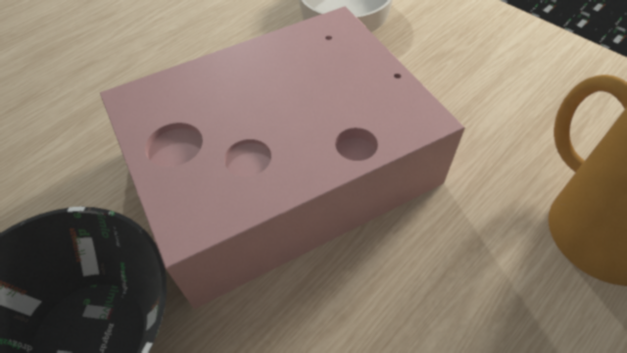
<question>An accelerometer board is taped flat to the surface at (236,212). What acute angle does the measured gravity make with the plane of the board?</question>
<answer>90 degrees</answer>
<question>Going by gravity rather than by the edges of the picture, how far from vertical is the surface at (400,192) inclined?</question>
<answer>0 degrees</answer>
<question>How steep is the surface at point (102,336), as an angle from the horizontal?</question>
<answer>0 degrees</answer>
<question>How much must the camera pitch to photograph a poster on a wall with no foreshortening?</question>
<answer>55 degrees</answer>
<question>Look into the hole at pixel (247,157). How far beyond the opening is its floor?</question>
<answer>4 millimetres</answer>
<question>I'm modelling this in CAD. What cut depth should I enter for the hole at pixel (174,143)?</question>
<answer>6 millimetres</answer>
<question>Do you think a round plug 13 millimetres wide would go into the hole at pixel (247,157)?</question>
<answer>Yes</answer>
